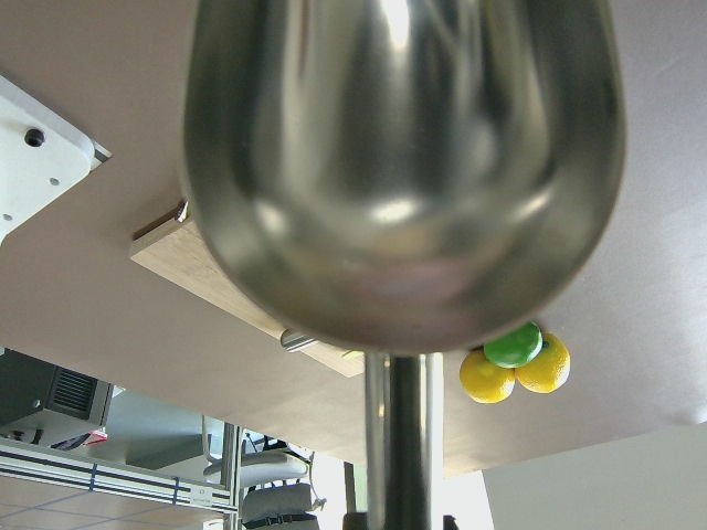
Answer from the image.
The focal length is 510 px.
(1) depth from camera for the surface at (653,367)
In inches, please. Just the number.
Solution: 28.9
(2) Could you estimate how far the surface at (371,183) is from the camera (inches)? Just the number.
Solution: 4.9
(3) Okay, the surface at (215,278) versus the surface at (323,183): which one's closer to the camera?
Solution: surface at (323,183)
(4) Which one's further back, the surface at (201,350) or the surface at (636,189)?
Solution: surface at (201,350)
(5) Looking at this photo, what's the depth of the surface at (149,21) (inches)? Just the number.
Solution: 11.1
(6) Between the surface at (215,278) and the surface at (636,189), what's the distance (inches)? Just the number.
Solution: 14.4
